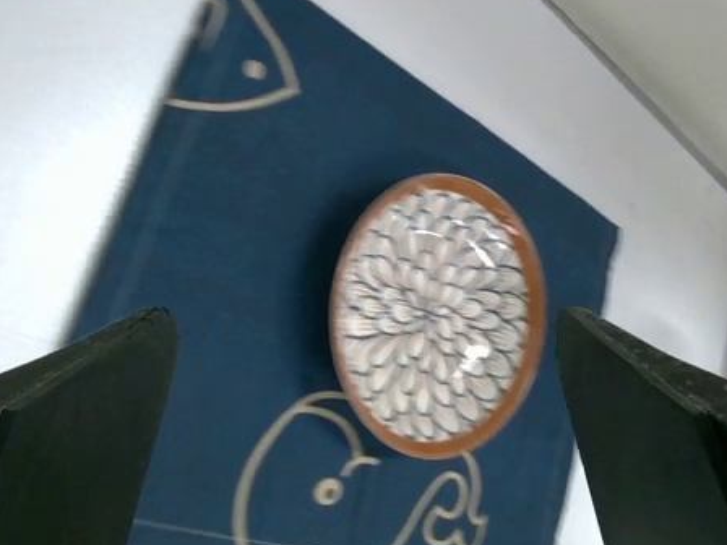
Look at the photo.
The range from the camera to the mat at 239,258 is 404 millimetres.
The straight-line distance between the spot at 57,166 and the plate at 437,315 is 281 millimetres.
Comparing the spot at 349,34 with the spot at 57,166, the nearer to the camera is the spot at 57,166.
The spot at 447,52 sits 510 millimetres from the camera.
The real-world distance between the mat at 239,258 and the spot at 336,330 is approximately 76 millimetres.
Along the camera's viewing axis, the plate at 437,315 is 491 millimetres out.
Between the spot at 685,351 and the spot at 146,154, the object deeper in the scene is the spot at 685,351.
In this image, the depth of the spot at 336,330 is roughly 408 millimetres.
